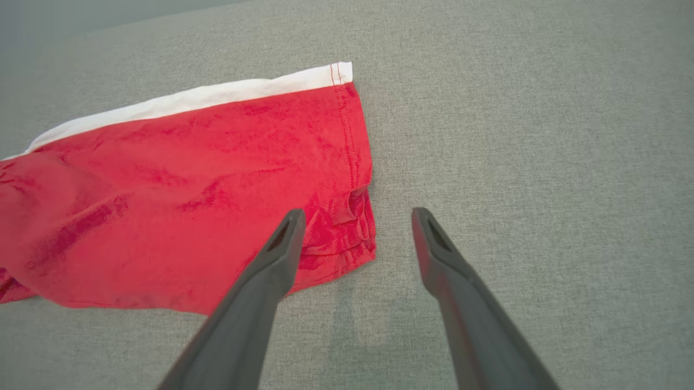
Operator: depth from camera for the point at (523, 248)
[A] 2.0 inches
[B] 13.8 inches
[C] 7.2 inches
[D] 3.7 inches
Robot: [C] 7.2 inches
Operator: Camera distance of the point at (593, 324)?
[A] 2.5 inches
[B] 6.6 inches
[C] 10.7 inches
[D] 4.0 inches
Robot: [B] 6.6 inches
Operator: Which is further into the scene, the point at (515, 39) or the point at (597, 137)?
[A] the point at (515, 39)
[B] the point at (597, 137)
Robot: [A] the point at (515, 39)
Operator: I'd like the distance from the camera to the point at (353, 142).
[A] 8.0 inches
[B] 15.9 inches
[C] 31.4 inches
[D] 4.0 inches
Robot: [A] 8.0 inches
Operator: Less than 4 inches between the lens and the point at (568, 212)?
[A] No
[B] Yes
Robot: [A] No
